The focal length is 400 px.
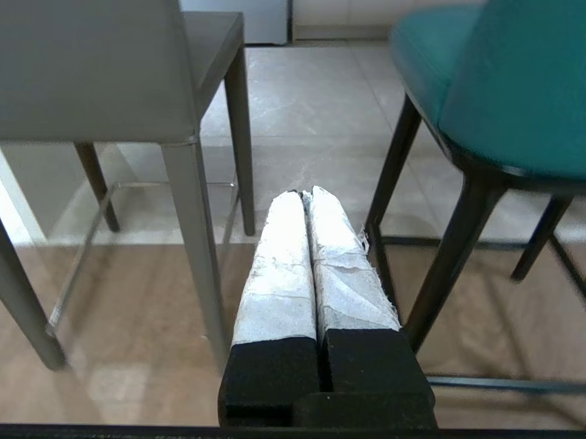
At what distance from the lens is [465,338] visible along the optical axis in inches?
33.74

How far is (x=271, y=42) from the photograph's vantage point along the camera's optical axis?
2.26 m

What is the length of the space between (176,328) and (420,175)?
2.904 ft

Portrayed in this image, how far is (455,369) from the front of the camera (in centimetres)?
80.4

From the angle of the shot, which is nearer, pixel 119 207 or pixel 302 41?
pixel 119 207

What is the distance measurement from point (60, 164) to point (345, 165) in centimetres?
87.2

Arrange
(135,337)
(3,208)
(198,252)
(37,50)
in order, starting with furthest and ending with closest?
(3,208)
(135,337)
(198,252)
(37,50)

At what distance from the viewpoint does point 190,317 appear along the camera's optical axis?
86.5 cm

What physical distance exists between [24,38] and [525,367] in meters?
0.96

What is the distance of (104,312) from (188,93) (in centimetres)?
65.5

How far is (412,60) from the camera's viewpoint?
0.50 m

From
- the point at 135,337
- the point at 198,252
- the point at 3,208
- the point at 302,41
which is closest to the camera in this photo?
the point at 198,252

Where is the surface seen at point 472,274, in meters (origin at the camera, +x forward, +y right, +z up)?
(0.990, 0.434, -0.133)

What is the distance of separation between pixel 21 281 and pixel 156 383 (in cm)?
31.2

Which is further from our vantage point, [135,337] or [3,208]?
[3,208]

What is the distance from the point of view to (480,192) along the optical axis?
44.2 centimetres

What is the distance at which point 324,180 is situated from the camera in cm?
126.3

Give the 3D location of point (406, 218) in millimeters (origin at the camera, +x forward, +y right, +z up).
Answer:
(1139, 315, 2)

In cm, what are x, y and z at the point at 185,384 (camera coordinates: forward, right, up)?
(75.3, -20.8, -32.1)

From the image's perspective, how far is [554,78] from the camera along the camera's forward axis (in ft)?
1.06

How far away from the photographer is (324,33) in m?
2.33

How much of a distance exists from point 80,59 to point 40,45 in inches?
1.46
